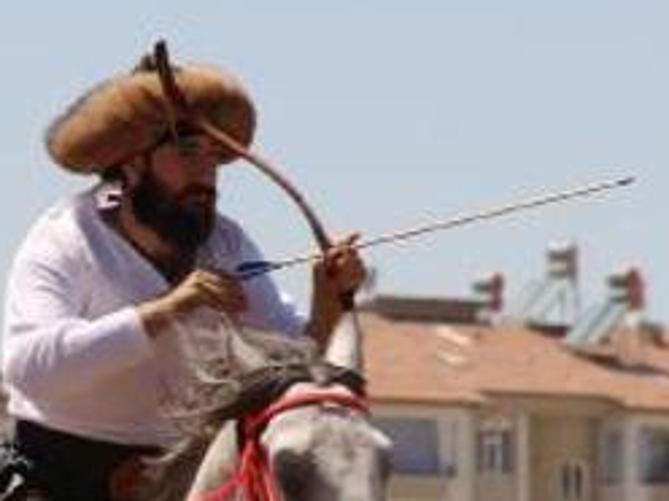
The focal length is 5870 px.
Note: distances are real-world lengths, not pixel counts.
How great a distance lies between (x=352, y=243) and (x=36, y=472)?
55.9 inches

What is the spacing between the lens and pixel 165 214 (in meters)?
16.6

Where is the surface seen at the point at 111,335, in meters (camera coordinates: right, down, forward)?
(-0.60, 0.23, 15.87)

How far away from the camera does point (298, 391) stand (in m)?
15.3

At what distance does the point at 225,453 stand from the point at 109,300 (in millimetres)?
1048

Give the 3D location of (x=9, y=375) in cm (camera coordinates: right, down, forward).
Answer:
(-91, 35, 1646)

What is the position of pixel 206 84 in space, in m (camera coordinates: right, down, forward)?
(-0.36, -0.47, 16.51)

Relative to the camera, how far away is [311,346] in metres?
15.6

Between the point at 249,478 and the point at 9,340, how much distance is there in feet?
4.51

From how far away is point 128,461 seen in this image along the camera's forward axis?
16.5 m

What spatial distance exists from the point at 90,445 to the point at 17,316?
0.45 metres

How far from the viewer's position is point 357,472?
15.0 m

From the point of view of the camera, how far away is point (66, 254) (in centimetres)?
1638

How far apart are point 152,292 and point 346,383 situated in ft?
4.25

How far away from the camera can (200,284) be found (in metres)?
15.8

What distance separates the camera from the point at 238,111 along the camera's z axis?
16547 mm

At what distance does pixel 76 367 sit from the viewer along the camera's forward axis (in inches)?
632

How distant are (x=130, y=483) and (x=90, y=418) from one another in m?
0.25
